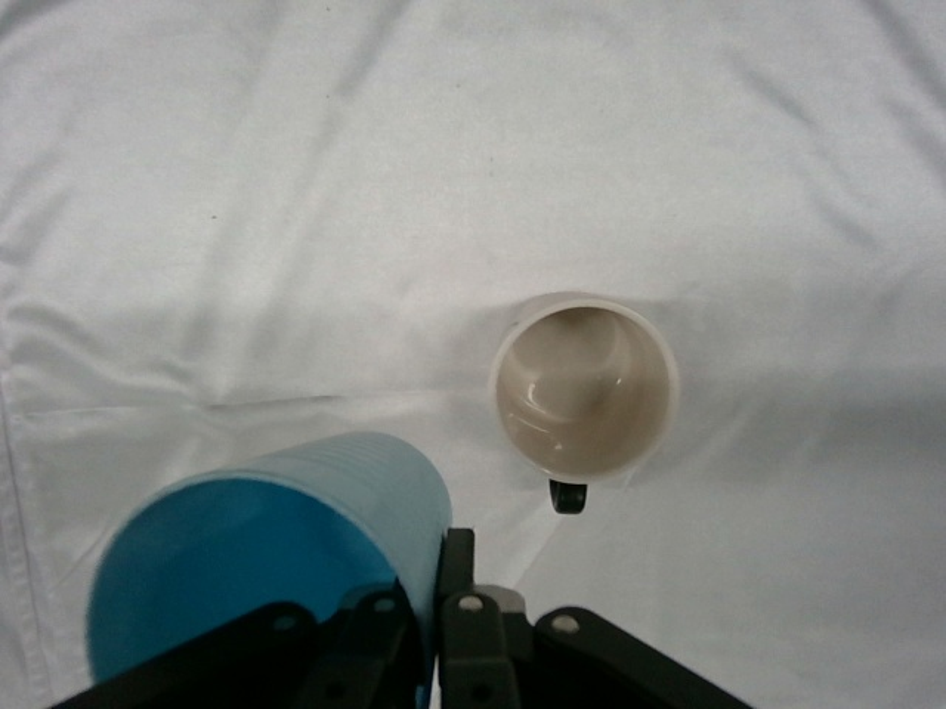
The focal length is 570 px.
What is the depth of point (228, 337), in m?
0.37
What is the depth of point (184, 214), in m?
0.36
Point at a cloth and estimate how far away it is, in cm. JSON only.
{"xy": [281, 213], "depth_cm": 35.7}
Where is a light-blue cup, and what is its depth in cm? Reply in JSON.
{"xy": [311, 523], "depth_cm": 20.5}
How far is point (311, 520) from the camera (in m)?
0.20
